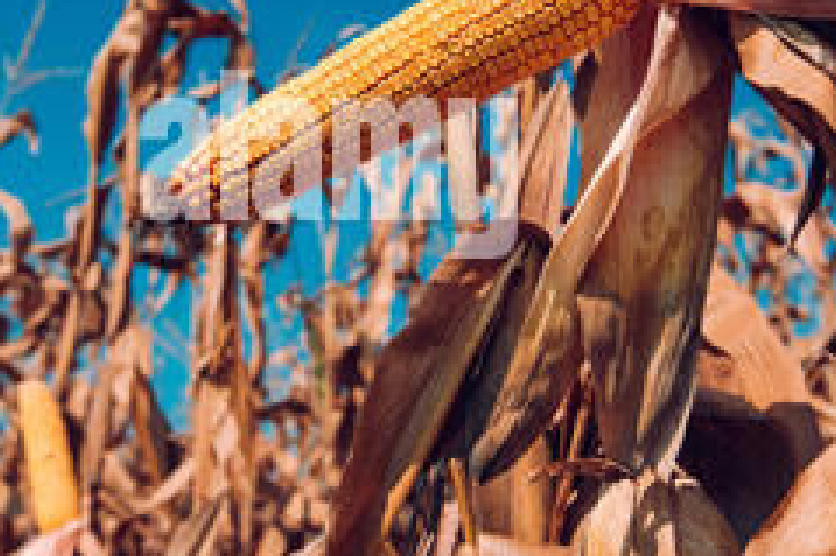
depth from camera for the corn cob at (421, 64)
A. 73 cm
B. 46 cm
B
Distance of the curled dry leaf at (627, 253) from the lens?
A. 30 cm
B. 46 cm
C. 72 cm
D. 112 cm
B
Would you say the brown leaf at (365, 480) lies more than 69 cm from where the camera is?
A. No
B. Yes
A
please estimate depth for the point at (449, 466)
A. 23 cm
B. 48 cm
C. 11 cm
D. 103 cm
B
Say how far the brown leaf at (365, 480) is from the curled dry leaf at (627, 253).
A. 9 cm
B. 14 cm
B
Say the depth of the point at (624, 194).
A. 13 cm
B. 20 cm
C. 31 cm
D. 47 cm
D
